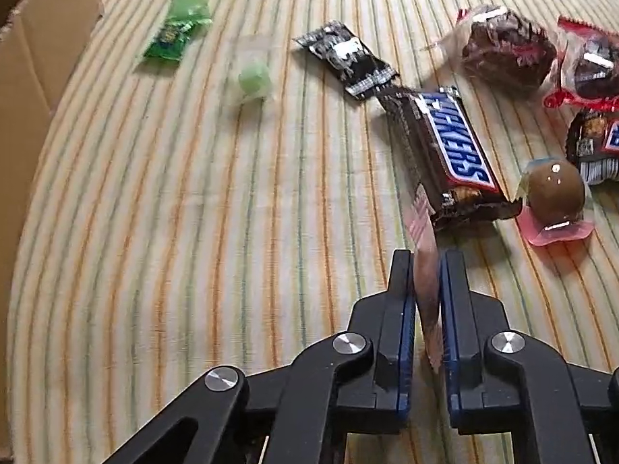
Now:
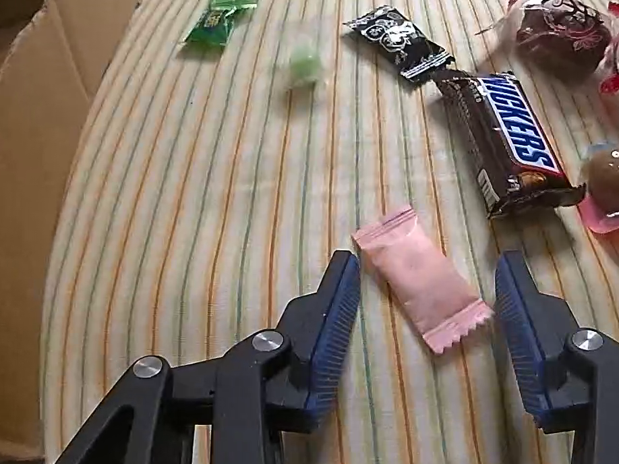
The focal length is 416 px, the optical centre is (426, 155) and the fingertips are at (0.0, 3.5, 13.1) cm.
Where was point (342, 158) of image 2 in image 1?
[287, 173]
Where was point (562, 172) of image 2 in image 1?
[498, 187]
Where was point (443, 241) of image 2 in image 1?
[380, 254]
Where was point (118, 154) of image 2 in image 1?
[77, 168]
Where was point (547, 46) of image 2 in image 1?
[492, 62]
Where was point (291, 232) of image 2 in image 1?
[236, 245]
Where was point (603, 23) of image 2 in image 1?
[547, 39]
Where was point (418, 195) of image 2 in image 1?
[357, 210]
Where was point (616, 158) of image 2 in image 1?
[555, 173]
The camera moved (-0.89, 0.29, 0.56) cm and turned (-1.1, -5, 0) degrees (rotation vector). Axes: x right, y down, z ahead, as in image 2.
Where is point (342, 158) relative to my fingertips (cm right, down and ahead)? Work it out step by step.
Same point in image 1: (287, 173)
Lens distortion: too large to triangulate
Depth by eye ≈ 15.0 cm
Right of the camera = (x - centre x) * depth / focal length = (342 - 426) * 15.0 / 416 = -3.0 cm
Down from the camera = (y - centre y) * depth / focal length = (158 - 155) * 15.0 / 416 = 0.1 cm
From the fingertips = (right, down, depth) - fingertips = (-3.0, 0.1, 15.0) - (0.0, 3.5, 13.1) = (-3.0, -3.4, 1.9) cm
Between the fingers? no
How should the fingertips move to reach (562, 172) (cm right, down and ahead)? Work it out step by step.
Same point in image 1: (498, 187)
Lens distortion: too large to triangulate
Depth by eye ≈ 14.1 cm
Right of the camera ≈ 4.8 cm
Down from the camera ≈ 0.6 cm
From the fingertips = (right, down, depth) - fingertips = (4.8, 0.6, 14.1) - (0.0, 3.5, 13.1) = (4.8, -2.9, 1.0) cm
Between the fingers? no
